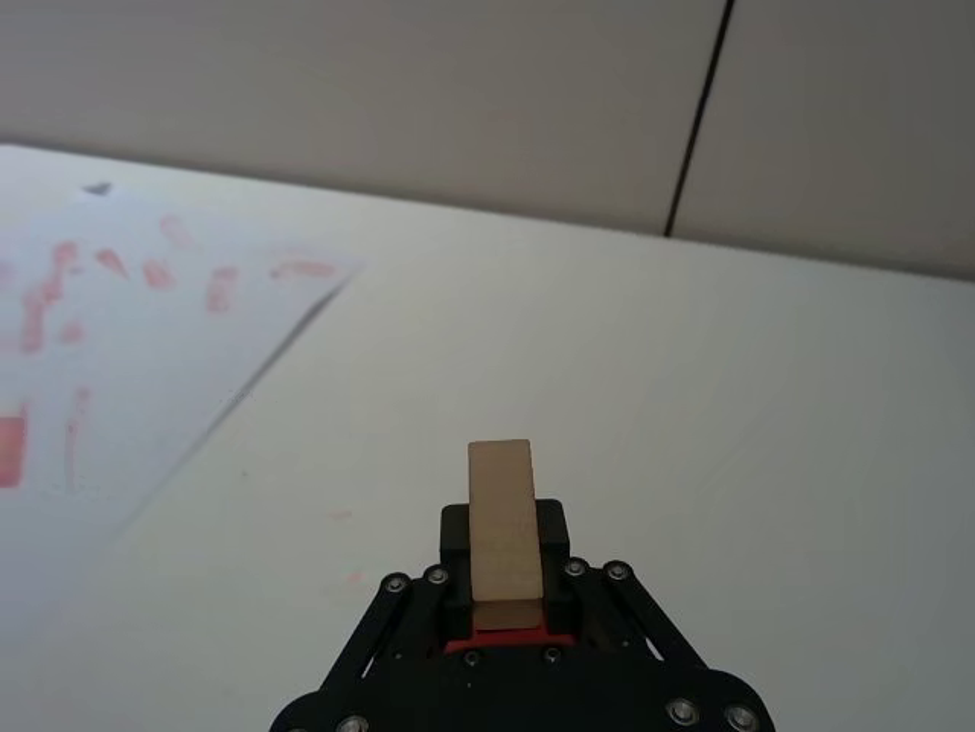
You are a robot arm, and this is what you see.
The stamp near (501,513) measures 2 centimetres across.
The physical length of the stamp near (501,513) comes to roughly 5 centimetres.
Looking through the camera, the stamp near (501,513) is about 16 centimetres away.
